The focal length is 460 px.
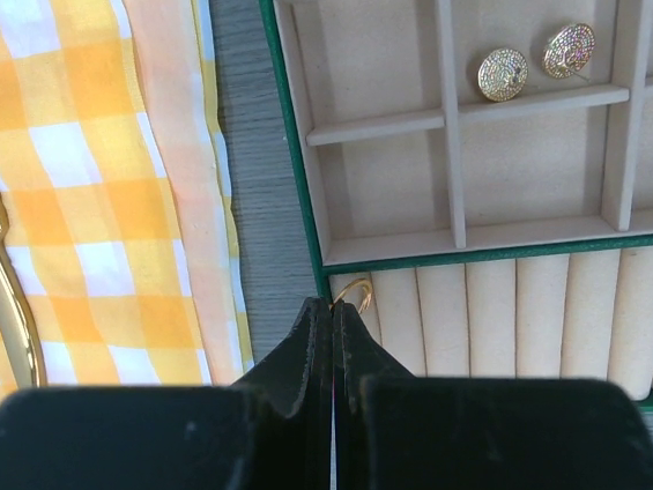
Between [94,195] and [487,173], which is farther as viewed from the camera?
[94,195]

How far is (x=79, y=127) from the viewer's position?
18.7 cm

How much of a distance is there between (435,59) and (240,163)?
0.274 ft

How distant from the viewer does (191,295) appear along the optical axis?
203 millimetres

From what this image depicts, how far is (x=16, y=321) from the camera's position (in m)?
0.231

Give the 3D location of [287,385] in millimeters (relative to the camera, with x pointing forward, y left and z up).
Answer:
(80, 7, -25)

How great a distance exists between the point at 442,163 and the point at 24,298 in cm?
21.0

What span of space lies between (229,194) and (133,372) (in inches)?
4.27

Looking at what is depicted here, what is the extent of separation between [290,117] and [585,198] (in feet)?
0.340

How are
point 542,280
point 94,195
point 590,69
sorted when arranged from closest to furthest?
1. point 590,69
2. point 542,280
3. point 94,195

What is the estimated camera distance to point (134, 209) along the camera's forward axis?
0.643 feet

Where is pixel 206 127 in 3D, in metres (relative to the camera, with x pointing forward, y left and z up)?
(0.177, 0.046, 0.045)

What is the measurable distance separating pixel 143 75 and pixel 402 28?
3.85 inches

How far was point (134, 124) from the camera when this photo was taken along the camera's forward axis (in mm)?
182

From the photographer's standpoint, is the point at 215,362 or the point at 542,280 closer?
the point at 542,280

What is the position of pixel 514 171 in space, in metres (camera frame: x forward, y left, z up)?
(0.152, -0.064, 0.025)

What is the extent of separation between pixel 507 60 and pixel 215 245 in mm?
130

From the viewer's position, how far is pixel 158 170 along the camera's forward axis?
18.7 cm

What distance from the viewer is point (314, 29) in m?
0.154

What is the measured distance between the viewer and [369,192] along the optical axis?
171 millimetres

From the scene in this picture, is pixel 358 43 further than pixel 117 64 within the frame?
No

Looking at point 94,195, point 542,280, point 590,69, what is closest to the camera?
point 590,69

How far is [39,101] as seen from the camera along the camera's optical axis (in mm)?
187
